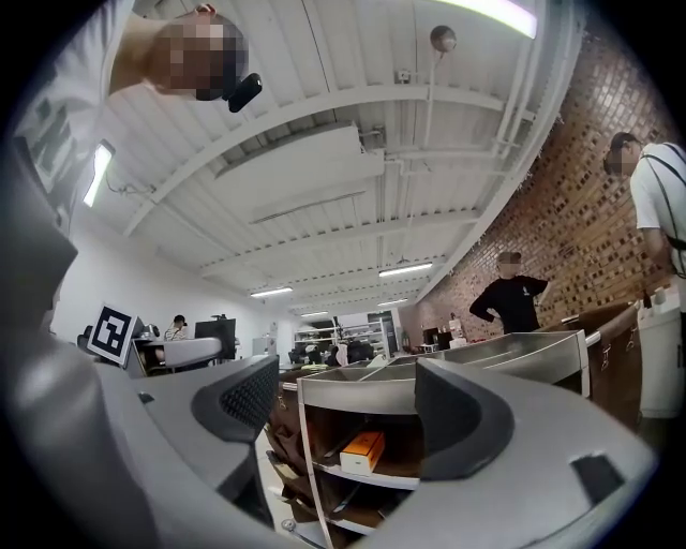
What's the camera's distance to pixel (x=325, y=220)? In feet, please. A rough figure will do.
approx. 8ft
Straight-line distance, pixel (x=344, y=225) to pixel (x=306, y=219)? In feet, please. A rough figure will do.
approx. 2ft
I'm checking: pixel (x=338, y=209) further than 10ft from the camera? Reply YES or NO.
NO
